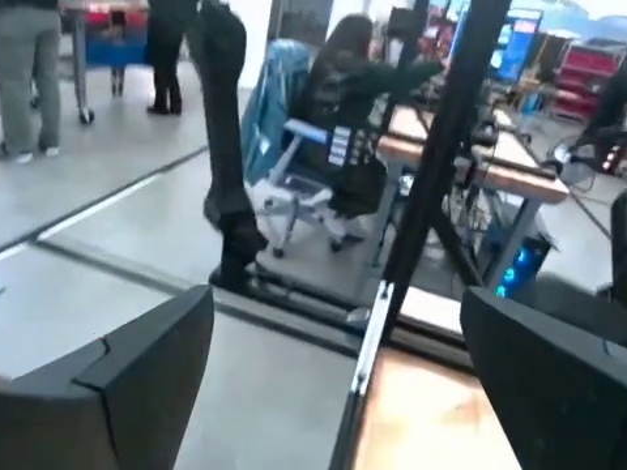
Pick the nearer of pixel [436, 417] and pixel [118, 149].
pixel [436, 417]

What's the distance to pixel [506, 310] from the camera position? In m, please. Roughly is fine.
0.1 m

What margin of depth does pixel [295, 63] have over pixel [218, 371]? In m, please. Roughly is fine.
0.6 m

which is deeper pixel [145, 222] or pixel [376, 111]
pixel [145, 222]

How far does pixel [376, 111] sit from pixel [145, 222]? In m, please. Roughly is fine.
1.4 m

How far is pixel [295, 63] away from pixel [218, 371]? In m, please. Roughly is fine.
1.4 m

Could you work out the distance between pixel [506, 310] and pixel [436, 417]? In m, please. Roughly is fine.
0.5 m

